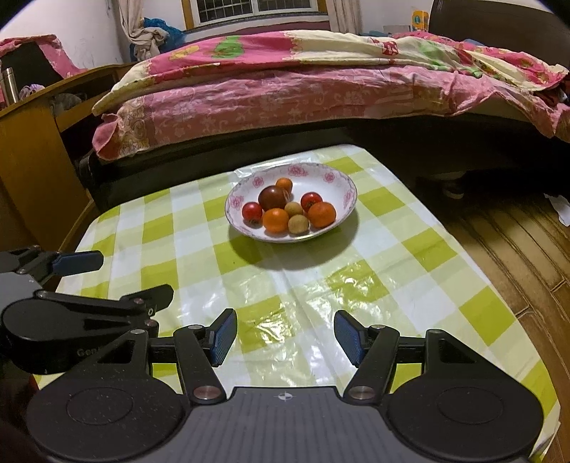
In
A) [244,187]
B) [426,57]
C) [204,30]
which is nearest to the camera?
[244,187]

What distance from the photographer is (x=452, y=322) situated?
225 mm

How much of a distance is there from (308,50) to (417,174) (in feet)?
1.26

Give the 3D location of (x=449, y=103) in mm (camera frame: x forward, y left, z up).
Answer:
(450, -366, 336)

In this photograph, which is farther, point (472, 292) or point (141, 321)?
point (472, 292)

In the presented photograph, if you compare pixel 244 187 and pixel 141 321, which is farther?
pixel 244 187

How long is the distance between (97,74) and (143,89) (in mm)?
838

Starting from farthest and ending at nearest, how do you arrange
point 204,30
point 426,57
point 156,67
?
point 204,30 > point 426,57 > point 156,67

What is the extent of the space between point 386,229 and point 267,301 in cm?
17.8

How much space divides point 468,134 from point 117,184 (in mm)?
831

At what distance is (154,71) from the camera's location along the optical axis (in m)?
0.44

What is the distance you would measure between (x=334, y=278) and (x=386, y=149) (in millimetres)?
372

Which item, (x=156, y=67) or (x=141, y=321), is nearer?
(x=141, y=321)

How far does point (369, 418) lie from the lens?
47 mm

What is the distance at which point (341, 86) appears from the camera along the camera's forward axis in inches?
16.64

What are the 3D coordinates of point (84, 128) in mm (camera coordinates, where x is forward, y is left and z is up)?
(762, 846, 510)

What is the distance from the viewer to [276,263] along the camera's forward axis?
0.31 metres

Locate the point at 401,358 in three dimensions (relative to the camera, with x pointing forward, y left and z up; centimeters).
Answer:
(8.3, -4.0, -3.8)

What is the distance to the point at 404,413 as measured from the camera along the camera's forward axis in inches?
1.79

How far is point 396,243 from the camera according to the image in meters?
0.31

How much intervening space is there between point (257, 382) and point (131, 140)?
0.46 metres

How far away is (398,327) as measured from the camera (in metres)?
0.23

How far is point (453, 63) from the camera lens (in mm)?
497
